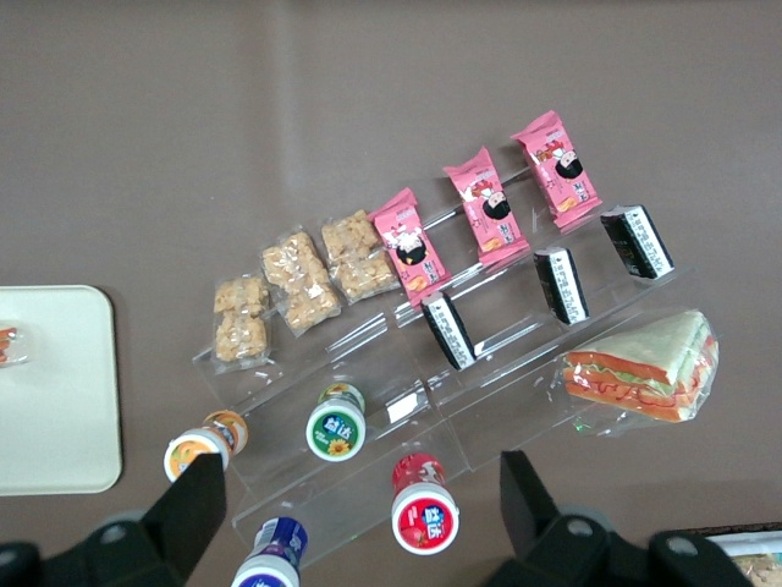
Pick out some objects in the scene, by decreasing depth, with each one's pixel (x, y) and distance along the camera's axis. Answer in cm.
clear plastic tray: [385, 347]; 60.2 cm
white tray: [60, 422]; 59.7 cm
pink snack packet: [496, 231]; 53.0 cm
pink snack packet: [417, 263]; 53.0 cm
pink snack packet: [546, 144]; 52.5 cm
blue-labeled white bottle: [280, 544]; 41.7 cm
wrapped sandwich: [664, 368]; 35.5 cm

